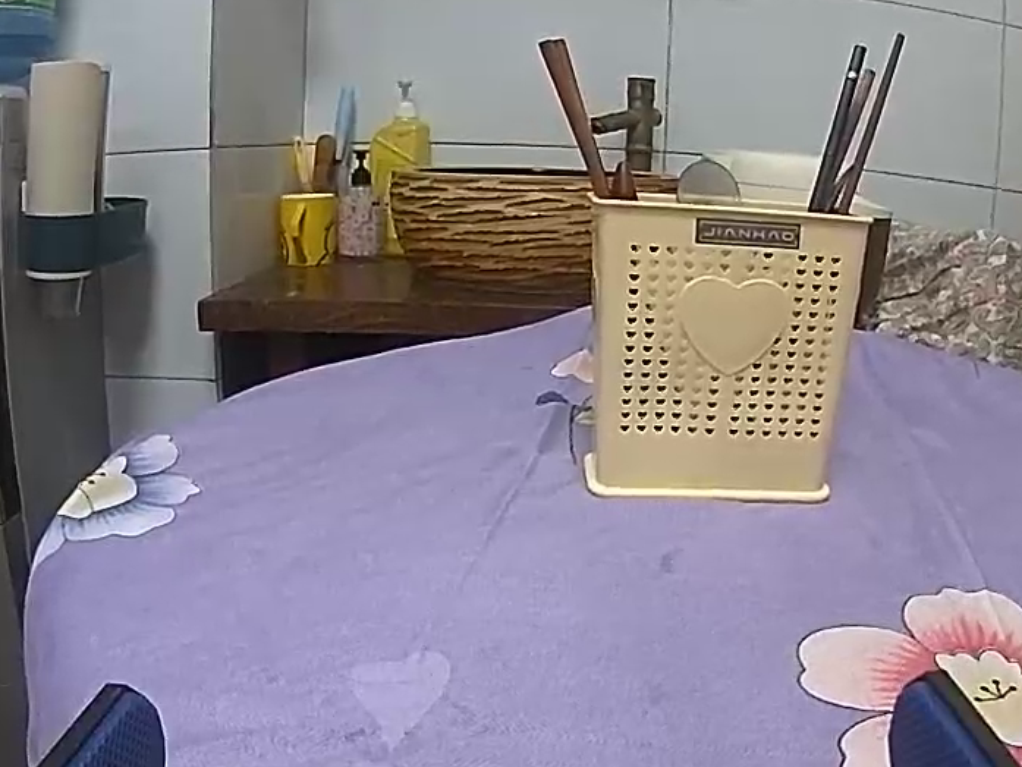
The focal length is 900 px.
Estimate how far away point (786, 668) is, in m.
0.320
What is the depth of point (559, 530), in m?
0.431
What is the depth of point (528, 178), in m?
1.004
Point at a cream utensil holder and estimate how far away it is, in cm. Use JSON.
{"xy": [717, 308], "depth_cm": 43.8}
